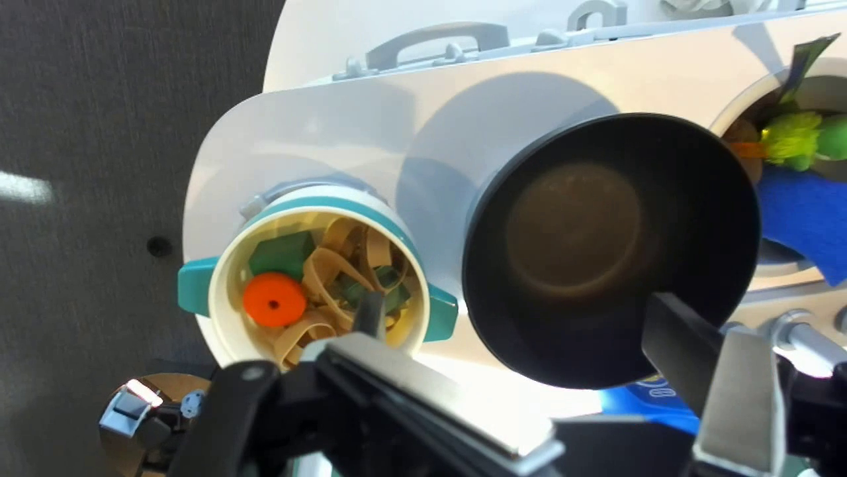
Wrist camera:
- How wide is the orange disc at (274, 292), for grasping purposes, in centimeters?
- 3.8 centimeters
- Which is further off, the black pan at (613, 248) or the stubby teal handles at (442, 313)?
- the black pan
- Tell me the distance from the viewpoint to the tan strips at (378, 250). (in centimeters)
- 27.3 centimeters
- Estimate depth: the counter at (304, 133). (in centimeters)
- 31.9 centimeters
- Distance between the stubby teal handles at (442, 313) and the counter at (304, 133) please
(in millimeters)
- 148 millimeters
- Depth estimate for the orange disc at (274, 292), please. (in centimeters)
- 28.7 centimeters
